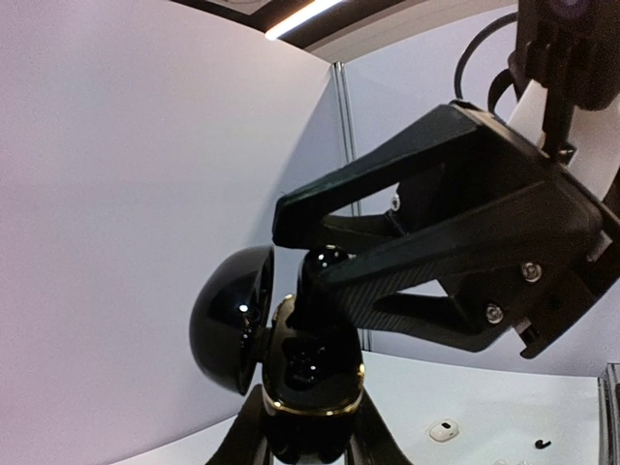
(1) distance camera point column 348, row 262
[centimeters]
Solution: 8.0
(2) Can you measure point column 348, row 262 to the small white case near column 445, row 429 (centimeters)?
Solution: 58.6
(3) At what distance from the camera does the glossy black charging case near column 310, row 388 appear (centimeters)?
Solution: 6.6
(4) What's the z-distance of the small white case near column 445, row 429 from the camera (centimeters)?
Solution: 48.1
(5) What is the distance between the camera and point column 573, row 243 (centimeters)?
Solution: 7.3
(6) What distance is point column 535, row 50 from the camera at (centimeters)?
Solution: 7.8
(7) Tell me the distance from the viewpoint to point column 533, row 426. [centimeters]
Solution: 43.0
